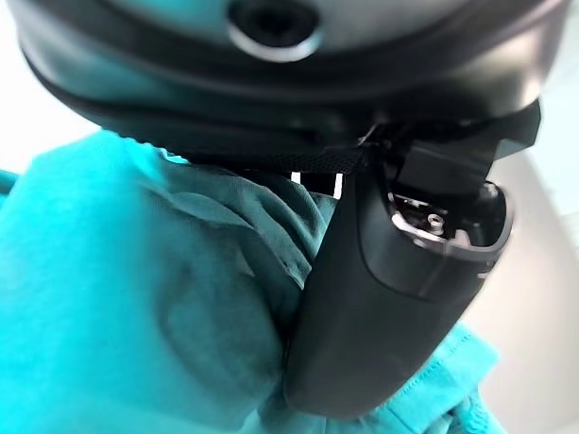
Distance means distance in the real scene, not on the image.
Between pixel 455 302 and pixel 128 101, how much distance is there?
3.12 inches

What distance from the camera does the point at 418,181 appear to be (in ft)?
0.196

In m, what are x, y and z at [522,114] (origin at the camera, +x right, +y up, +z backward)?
(0.049, 0.022, -0.059)

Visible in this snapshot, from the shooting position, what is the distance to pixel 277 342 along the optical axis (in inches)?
3.42

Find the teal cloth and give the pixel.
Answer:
(128,308)

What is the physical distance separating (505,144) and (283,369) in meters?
0.085

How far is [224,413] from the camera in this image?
0.087 meters

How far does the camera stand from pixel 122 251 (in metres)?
0.093

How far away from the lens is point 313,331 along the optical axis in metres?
0.078

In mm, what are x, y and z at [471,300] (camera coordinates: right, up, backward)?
(42, -19, -63)

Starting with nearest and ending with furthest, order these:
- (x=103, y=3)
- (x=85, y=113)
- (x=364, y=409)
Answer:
1. (x=103, y=3)
2. (x=85, y=113)
3. (x=364, y=409)

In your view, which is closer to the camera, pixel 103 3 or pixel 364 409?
pixel 103 3

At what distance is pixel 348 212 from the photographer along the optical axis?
6.6 centimetres

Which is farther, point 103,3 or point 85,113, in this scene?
point 85,113

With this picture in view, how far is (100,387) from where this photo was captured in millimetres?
84

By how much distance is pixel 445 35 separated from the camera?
4.1cm

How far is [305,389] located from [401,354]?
33 millimetres

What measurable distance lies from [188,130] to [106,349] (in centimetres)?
6.9
